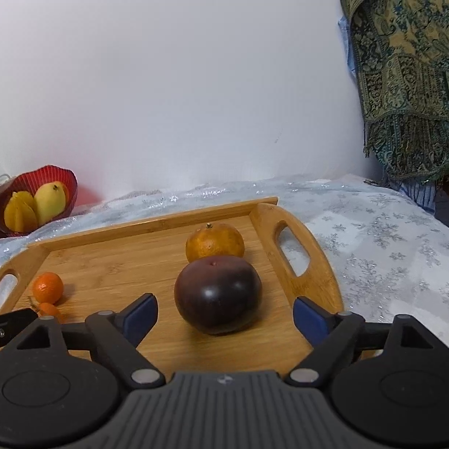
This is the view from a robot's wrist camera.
- After mirroring the image horizontally, which of the two has the smaller x coordinate, the tangerine at (x=47, y=285) or the curved handle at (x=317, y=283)?
- the curved handle
- If a sheet were pulled sideways across the picture so it covered the curved handle before the tangerine at (x=47, y=285), which side would it come from, right or left?
- right
